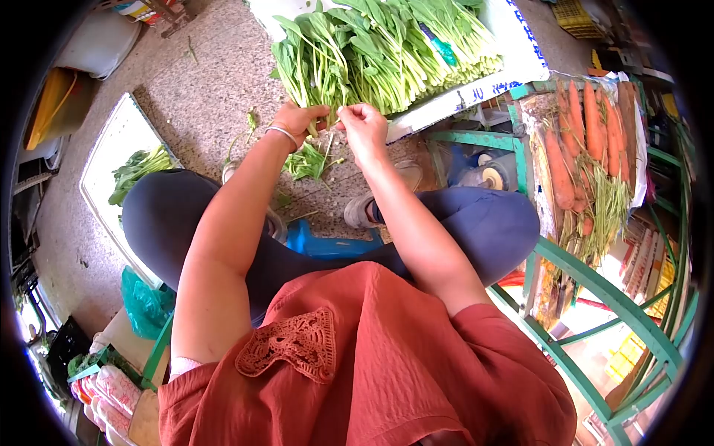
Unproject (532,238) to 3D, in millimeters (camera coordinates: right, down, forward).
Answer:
(288, 9, 298)

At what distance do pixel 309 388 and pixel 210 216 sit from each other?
19.8 centimetres

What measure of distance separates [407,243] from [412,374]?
205 millimetres

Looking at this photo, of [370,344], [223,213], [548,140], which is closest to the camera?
[370,344]

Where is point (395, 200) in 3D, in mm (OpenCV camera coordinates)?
(51, -46, 313)

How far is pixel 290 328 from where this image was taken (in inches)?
7.61

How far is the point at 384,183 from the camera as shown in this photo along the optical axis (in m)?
0.314

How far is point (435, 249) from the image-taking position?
29.0cm

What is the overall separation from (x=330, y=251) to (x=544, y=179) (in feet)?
1.545

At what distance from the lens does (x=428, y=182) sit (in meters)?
0.702

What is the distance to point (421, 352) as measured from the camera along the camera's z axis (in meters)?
0.181

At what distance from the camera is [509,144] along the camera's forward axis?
0.320 metres

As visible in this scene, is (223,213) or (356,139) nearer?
(223,213)

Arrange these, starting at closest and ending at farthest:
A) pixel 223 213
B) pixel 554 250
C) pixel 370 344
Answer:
pixel 370 344 → pixel 223 213 → pixel 554 250

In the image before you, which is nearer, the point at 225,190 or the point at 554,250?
the point at 225,190

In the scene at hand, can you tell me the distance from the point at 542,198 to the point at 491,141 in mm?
149

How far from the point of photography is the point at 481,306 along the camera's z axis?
0.213 m

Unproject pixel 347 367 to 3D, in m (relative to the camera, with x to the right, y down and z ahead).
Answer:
(-0.009, 0.110, 0.165)

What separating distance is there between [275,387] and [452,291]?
228 mm

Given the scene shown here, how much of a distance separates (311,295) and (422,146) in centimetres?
58.5

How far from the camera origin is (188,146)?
0.489 m

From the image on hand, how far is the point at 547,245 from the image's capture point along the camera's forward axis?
1.050ft
